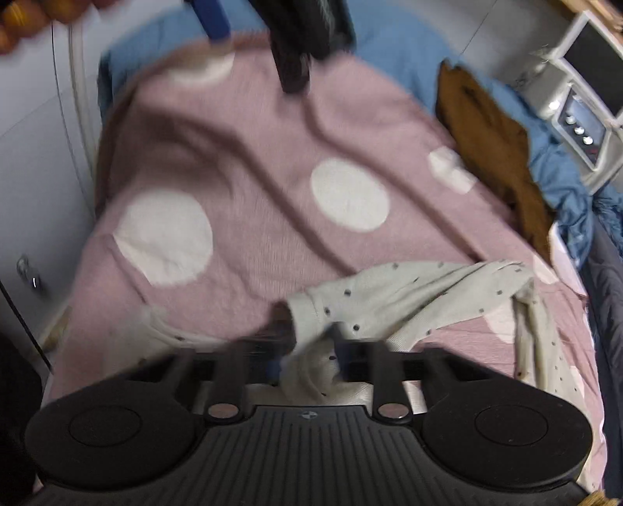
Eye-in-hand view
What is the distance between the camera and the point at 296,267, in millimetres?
200 millimeters or so.
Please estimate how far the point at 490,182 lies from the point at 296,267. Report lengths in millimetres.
It's about 279 millimeters.
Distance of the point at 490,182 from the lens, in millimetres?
Its depth is about 311 millimeters.
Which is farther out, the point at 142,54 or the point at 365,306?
The point at 142,54 is further away.
